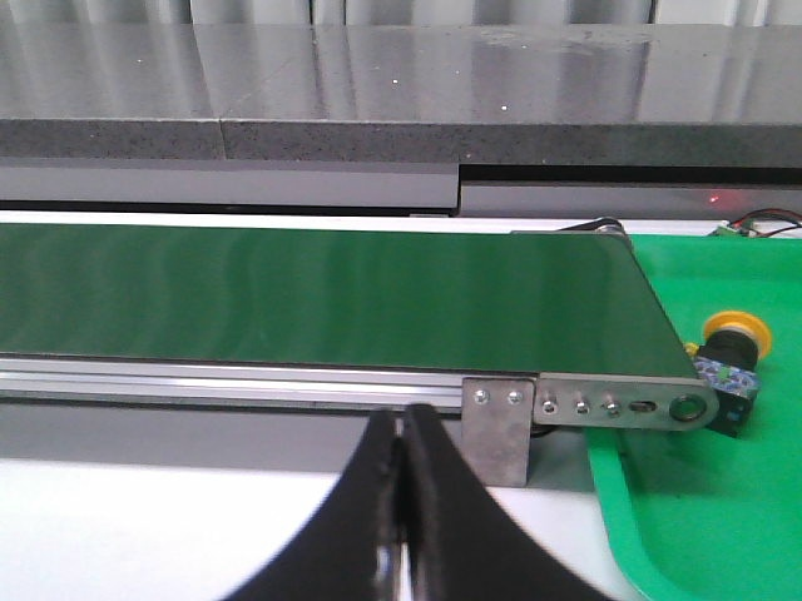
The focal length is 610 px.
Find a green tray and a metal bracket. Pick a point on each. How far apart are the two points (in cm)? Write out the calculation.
Green tray: at (703, 506), depth ≈ 30.2 cm
Metal bracket: at (496, 403), depth ≈ 29.3 cm
Offset in the image plane ≈ 11.4 cm
Depth offset = 30.2 − 29.3 = 0.9 cm
Straight-line distance = √(offset in the image plane² + depth offset²) = √(11.4² + 0.9²) = 11.4 cm
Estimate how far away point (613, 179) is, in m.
0.596
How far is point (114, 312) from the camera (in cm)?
34.1
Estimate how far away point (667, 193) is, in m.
0.593
